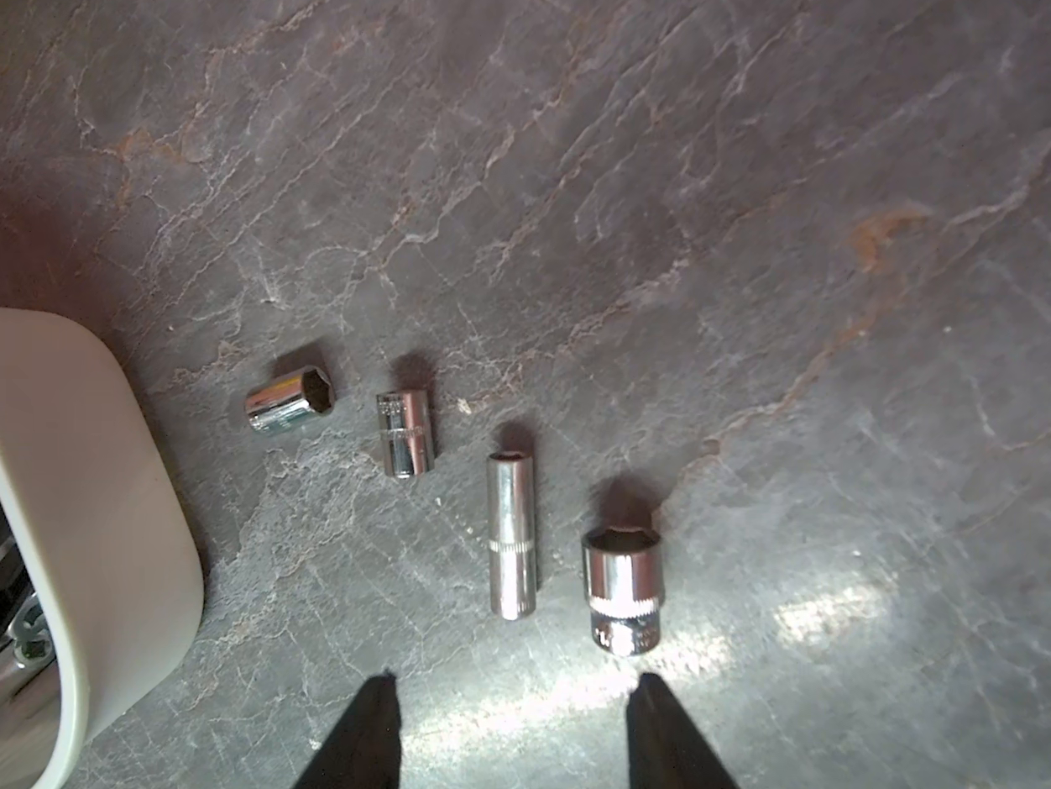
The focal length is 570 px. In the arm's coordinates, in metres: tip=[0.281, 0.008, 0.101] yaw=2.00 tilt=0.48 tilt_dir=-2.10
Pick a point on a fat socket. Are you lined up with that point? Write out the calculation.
Fat socket: pixel (621, 589)
Going straight down, the gripper lands at: (582, 554)
Error right in the picture ~ 0.012 m
Error up in the picture ~ -0.007 m
Picture right, in the arm's axes = (cos(yaw), sin(yaw)) = (cos(2.00), sin(2.00)) = (-0.416, 0.909)
Picture up, in the arm's axes = (-sin(yaw), cos(yaw)) = (-0.909, -0.416)
Move = error right * picture right + error up * picture up = 0.012 * (-0.416, 0.909) + (-0.007) * (-0.909, -0.416) = (0.001, 0.014) m
Goal = tip + move = (0.281, 0.008) + (0.001, 0.014) = (0.282, 0.022) m
Length of the move = sqrt(0.001**2 + 0.014**2) = 0.014 m
Lined up (within 0.02 m)? 0.014 < 0.02, so yes
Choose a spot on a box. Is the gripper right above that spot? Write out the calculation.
Box: pixel (102, 454)
Going straight down, the gripper lands at: (582, 554)
Error right in the picture ~ -0.163 m
Error up in the picture ~ 0.022 m
Picture right, in the arm's axes = (cos(yaw), sin(yaw)) = (cos(2.00), sin(2.00)) = (-0.416, 0.909)
Picture up, in the arm's axes = (-sin(yaw), cos(yaw)) = (-0.909, -0.416)
Move = error right * picture right + error up * picture up = -0.163 * (-0.416, 0.909) + 0.022 * (-0.909, -0.416) = (0.048, -0.157) m
Goal = tip + move = (0.281, 0.008) + (0.048, -0.157) = (0.329, -0.149) m
Length of the move = sqrt(0.048**2 + (-0.157)**2) = 0.164 m
Lined up (within 0.02 m)? 0.164 >= 0.02, so no
